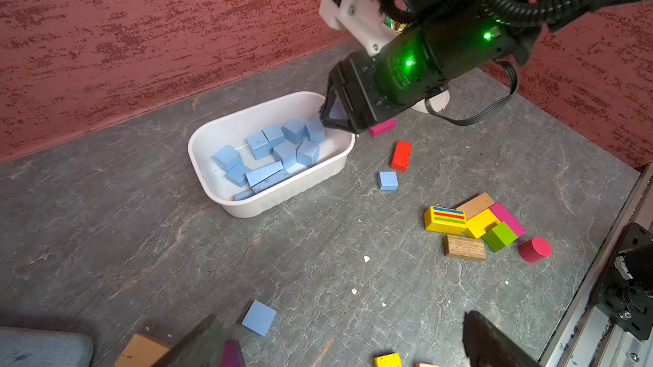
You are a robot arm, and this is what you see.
Query: After rotating the image 180 degrees, would the purple block at pixel (231, 365) be shown lower than the pale blue cube at pixel (294, 128)?
(A) no
(B) yes
Result: A
Query: Using a heat-style depth colormap where near is light and far is dark, would the purple block at pixel (231, 365) or the pale blue cube at pixel (294, 128) be the darker patch? Pick the pale blue cube at pixel (294, 128) or the purple block at pixel (231, 365).
(A) the purple block
(B) the pale blue cube
Result: B
Query: If this photo were rotated a quarter turn anticlockwise, which part would the blue brick at pixel (227, 156) end up in, top or bottom?
(A) top
(B) bottom
Result: B
Query: With view-space z negative in front of the camera, would the blue block at pixel (258, 320) or the pale blue cube at pixel (294, 128) have a z of greater magnitude? Pick the blue block at pixel (258, 320) or the pale blue cube at pixel (294, 128).
(A) the blue block
(B) the pale blue cube
Result: B
